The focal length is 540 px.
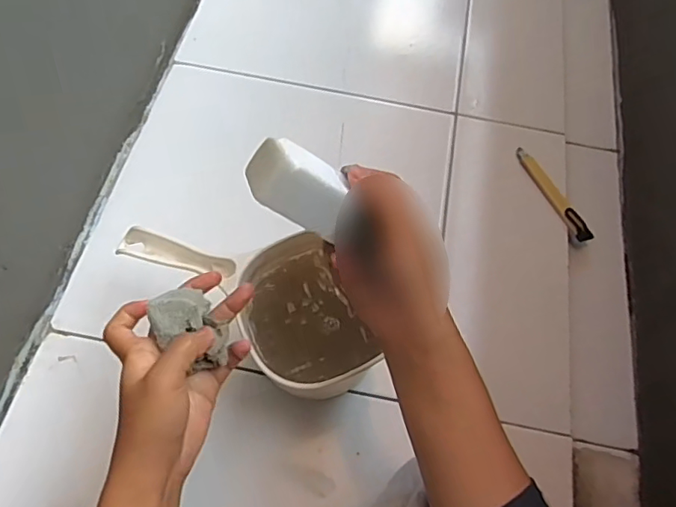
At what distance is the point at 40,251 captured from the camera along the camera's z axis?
54.2cm

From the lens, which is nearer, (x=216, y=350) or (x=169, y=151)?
(x=216, y=350)

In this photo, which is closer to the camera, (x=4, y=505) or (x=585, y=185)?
(x=4, y=505)

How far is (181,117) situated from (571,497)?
63.1cm

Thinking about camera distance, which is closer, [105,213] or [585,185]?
[105,213]

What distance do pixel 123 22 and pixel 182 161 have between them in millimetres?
177

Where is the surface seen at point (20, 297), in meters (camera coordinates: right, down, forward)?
(-0.305, 0.042, 0.520)

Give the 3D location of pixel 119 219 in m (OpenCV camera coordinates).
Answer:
(-0.258, -0.040, 0.639)

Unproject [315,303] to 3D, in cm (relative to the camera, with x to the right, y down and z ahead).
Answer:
(-2.1, 4.7, 51.1)

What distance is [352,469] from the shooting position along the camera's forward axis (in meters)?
0.520

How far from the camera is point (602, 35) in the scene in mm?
832

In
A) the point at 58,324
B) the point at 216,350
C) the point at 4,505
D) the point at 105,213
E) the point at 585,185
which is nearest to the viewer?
the point at 216,350

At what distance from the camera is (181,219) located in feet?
2.191

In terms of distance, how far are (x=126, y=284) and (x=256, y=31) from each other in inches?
17.67

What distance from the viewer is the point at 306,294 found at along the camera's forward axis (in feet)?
1.681

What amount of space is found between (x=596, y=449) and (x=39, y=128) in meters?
0.644

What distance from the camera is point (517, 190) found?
69.4 centimetres

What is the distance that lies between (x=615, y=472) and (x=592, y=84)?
52.7 centimetres

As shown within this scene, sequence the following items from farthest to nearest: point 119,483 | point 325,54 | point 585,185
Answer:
point 325,54, point 585,185, point 119,483

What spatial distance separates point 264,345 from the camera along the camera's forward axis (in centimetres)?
51.2

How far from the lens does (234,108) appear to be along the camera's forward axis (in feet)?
2.447

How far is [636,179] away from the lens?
683 mm

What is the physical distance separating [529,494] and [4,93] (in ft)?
1.738
